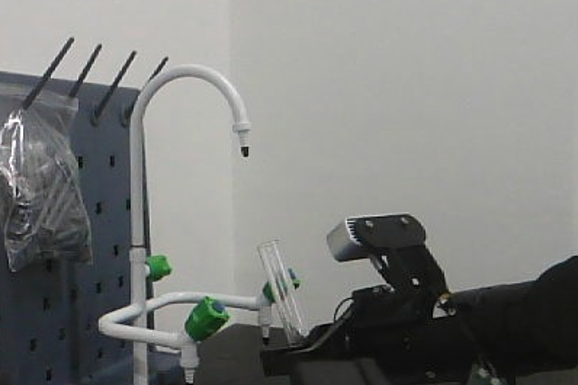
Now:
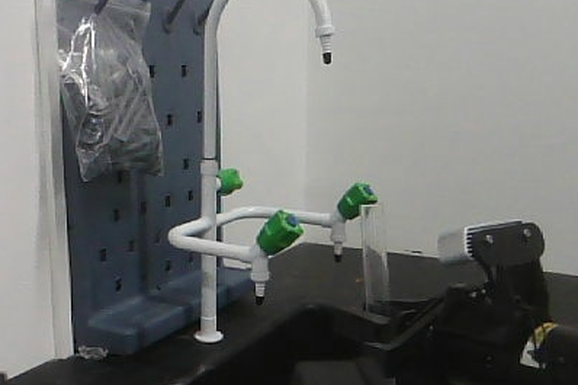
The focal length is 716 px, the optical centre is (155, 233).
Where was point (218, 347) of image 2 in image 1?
out of view
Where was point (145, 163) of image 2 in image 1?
[75, 252]
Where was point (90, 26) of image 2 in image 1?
[18, 121]
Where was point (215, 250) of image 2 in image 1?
[145, 337]
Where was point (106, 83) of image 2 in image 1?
[34, 175]
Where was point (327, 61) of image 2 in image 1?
[245, 154]
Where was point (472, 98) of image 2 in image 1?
[383, 185]
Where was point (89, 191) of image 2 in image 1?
[18, 281]
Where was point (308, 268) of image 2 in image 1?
[239, 350]
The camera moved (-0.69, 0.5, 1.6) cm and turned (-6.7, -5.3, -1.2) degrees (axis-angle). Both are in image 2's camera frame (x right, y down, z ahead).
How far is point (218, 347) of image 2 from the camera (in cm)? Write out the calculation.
Same point in image 1: out of view, so can't triangulate
Estimated depth ≈ 109.5 cm
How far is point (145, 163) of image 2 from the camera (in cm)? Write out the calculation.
Same point in image 1: (75, 252)
Lens distortion: small
Corrected for the turn = (75, 252) rotated by (6.7, 5.3, 1.2) degrees = (142, 167)
Shift in y = 167 - 163 = 4 px, too small to triangulate
Estimated depth ≈ 106.3 cm
